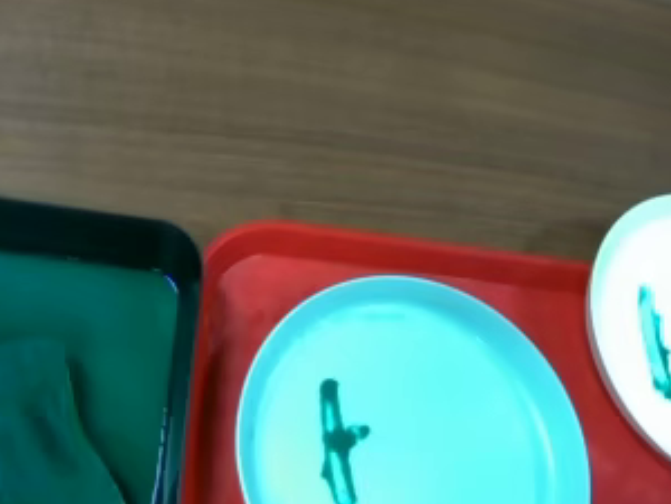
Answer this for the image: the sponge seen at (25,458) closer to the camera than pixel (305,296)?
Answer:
Yes
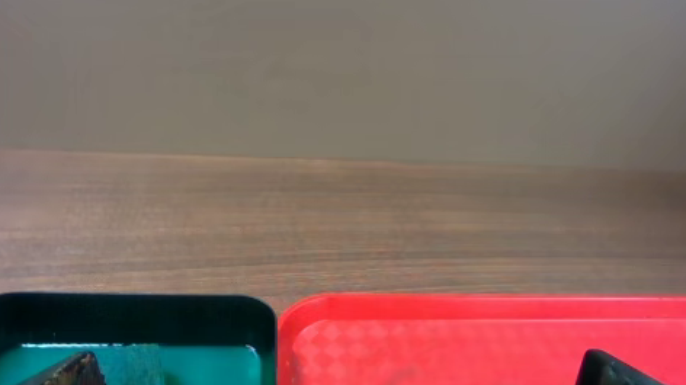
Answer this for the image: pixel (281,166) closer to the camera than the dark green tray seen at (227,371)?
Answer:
No
